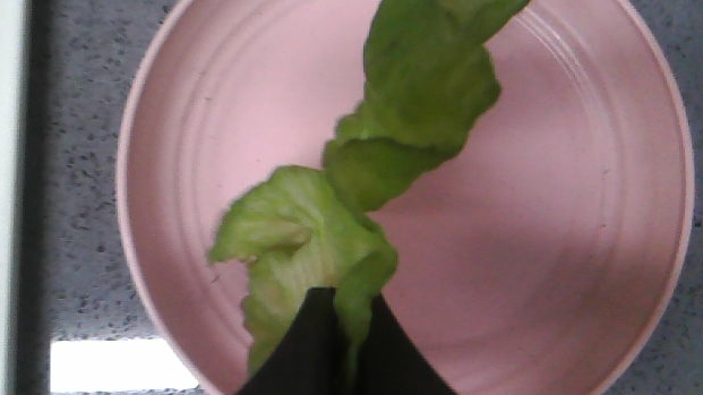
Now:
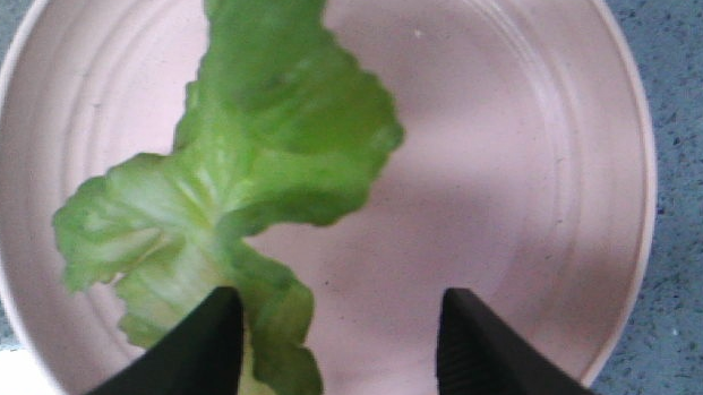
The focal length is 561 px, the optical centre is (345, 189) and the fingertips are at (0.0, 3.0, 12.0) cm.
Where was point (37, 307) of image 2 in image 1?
[161, 286]
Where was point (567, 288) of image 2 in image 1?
[608, 284]
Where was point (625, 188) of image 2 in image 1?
[665, 199]
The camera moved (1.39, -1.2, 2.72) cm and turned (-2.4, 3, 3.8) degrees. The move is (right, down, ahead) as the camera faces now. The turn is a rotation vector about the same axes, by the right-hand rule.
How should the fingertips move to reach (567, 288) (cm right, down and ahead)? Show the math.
Same point in image 1: (608, 284)
Lens distortion: small
With the camera's turn undone = (608, 284) rotated by (2.4, -3, -3.8) degrees = (576, 242)
Parallax in y = 242 - 288 = -46 px
Pixels from centre = 242 - 189 = 53 px
Depth = (focal length * move down - pixels from centre * move ahead) / parallax = (561 * (-1.2) - 53 * 2.72) / (-46) = (-673.2 - 144.16) / (-46) = -817.36 / (-46) = 17.8 cm
Right of the camera = (x - centre x) * depth / focal length = (567 - 345) * 17.8 / 561 = 7.0 cm
Down from the camera = (y - centre y) * depth / focal length = (288 - 189) * 17.8 / 561 = 3.1 cm
Offset = (right, down, depth) - fingertips = (7.0, 3.1, 17.8) - (0.0, 3.0, 12.0) = (7.0, 0.1, 5.8) cm
If I closed now, would that point be between the fingertips? no
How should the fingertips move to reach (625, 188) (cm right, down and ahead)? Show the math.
Same point in image 1: (665, 199)
Lens distortion: small
With the camera's turn undone = (665, 199) rotated by (2.4, -3, -3.8) degrees = (627, 156)
Parallax in y = 156 - 188 = -32 px
Pixels from centre = 156 - 189 = -33 px
Depth = (focal length * move down - pixels from centre * move ahead) / parallax = (561 * (-1.2) - (-33) * 2.72) / (-32) = (-673.2 - (-89.76)) / (-32) = -583.44 / (-32) = 18.2 cm
Right of the camera = (x - centre x) * depth / focal length = (625 - 345) * 18.2 / 561 = 9.1 cm
Down from the camera = (y - centre y) * depth / focal length = (188 - 189) * 18.2 / 561 = 0.0 cm
Offset = (right, down, depth) - fingertips = (9.1, 0.0, 18.2) - (0.0, 3.0, 12.0) = (9.1, -3.0, 6.2) cm
If I closed now, would that point be between the fingertips? no
